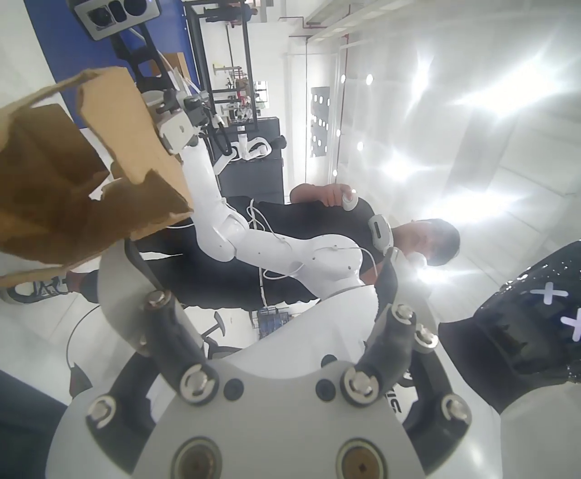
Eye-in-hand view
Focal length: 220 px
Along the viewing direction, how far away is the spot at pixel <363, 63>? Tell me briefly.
548.9 cm.
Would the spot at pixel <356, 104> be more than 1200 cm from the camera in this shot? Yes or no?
no
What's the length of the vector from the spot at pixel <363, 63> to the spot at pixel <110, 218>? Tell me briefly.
Close to 743.2 cm.
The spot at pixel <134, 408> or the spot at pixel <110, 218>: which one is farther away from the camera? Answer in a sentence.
The farther one is the spot at pixel <110, 218>.
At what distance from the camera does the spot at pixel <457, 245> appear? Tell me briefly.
Around 88.6 cm.
